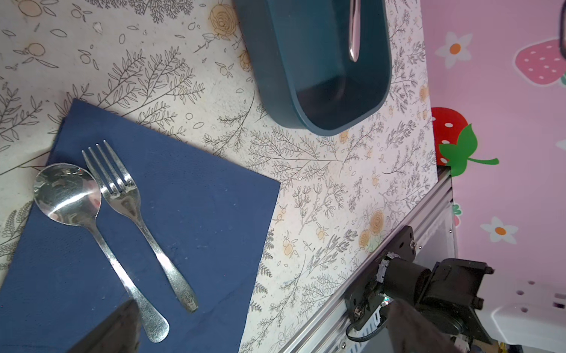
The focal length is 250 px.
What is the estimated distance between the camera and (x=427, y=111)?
52.0 centimetres

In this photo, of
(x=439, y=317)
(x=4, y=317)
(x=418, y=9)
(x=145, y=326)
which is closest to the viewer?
(x=4, y=317)

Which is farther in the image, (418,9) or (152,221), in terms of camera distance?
(418,9)

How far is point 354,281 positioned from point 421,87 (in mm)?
361

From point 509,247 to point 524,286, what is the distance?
0.364 metres

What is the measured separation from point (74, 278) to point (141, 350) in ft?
0.278

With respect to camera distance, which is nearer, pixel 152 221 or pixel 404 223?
pixel 152 221

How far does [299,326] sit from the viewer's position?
34.1 cm

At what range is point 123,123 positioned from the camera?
0.188 meters

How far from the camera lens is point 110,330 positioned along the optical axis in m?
0.074

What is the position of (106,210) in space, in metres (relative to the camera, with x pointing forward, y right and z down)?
(0.187, -0.138, 0.024)

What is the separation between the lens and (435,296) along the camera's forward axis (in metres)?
0.353

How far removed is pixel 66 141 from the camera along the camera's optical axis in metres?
0.167

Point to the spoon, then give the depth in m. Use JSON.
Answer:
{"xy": [68, 194], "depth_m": 0.162}

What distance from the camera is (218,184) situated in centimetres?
24.4

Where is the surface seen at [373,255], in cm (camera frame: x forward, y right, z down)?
(43.7, 14.8, 12.4)

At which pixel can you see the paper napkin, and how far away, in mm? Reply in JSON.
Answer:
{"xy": [189, 213], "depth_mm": 229}

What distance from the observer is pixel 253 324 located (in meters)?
0.292

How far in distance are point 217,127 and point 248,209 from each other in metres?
0.087
